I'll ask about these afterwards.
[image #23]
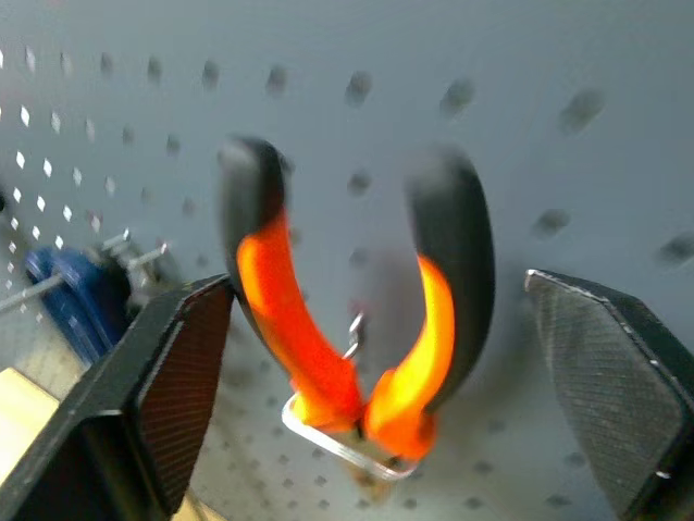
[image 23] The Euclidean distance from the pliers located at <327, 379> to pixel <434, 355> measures 1.0 in.
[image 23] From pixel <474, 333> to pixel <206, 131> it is 3.9 in.
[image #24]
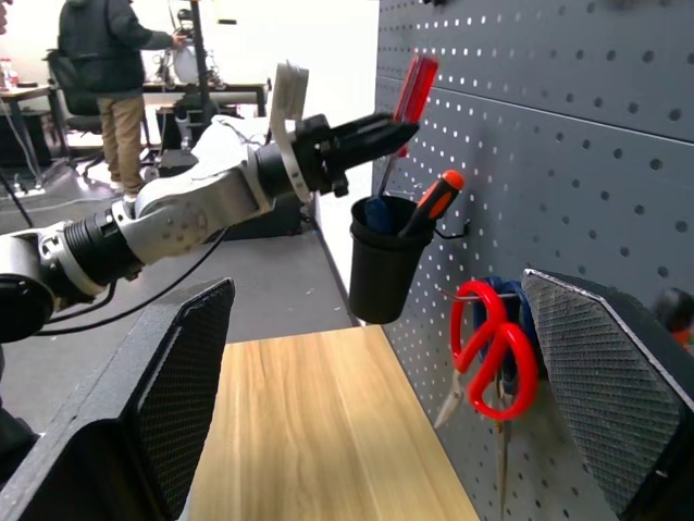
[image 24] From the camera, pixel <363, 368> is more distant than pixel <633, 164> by 16.0 in.
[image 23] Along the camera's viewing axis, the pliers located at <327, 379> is 3.7 in out.
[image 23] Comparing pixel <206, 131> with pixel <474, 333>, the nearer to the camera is pixel <474, 333>.
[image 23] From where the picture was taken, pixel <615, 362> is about 2.8 in away.
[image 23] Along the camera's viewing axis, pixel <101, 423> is 2.2 in out.
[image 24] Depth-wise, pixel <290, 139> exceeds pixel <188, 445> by 10.1 in.
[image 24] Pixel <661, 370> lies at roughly 2.5 in from the camera.
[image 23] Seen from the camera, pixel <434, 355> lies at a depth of 3.2 in.
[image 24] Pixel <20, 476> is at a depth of 2.0 in.
